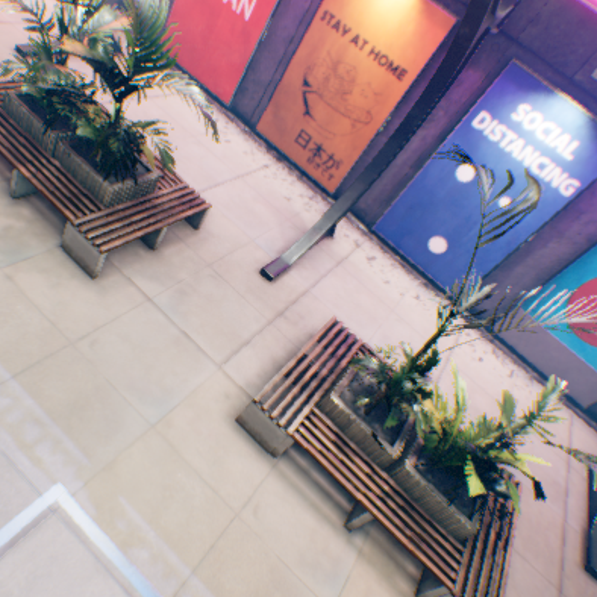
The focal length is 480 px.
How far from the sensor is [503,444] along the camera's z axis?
20.3 ft

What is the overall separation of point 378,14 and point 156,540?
10.3 m

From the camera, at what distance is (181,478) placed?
5.71 m

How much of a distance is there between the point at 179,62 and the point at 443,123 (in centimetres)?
699

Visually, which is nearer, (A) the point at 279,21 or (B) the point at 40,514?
(B) the point at 40,514

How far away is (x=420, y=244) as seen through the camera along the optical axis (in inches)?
463

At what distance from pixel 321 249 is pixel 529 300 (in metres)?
4.62

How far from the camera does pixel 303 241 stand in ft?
32.5

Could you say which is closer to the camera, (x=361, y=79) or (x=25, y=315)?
(x=25, y=315)

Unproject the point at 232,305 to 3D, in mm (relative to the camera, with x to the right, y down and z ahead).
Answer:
(-1154, 122, 8146)

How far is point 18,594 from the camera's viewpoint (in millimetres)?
4144

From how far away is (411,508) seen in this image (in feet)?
22.3

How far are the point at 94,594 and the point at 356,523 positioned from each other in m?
3.30

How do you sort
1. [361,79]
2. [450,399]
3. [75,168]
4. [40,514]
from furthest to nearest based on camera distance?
[361,79], [450,399], [75,168], [40,514]

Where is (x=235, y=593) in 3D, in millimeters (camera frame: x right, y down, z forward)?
(-707, 3216, 5215)

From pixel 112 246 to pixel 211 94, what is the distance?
7662 millimetres

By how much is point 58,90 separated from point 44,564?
228 inches

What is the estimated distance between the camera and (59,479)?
494cm

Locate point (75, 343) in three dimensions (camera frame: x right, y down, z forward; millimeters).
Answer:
(-2960, 594, 6079)

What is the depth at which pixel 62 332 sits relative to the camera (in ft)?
20.0

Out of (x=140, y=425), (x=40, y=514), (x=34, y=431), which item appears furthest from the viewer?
(x=140, y=425)

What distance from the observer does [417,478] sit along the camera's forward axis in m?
6.54
